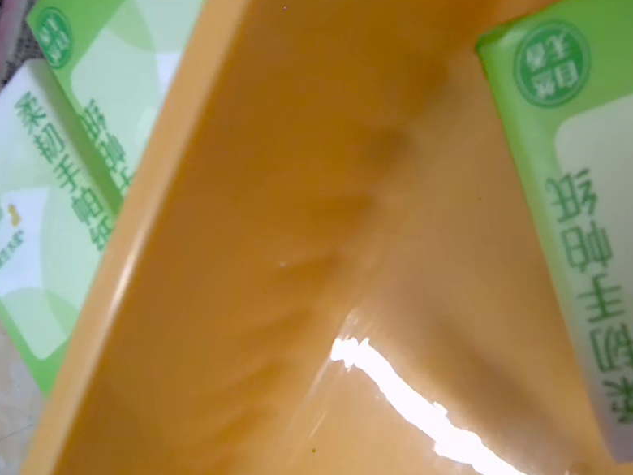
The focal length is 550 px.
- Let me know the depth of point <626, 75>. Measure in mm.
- 78 mm
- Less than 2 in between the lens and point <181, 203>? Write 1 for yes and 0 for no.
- 0
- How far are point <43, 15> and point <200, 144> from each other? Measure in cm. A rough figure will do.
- 8 cm
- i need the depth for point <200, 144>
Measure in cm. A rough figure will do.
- 8 cm
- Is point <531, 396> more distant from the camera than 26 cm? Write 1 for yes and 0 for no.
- 0
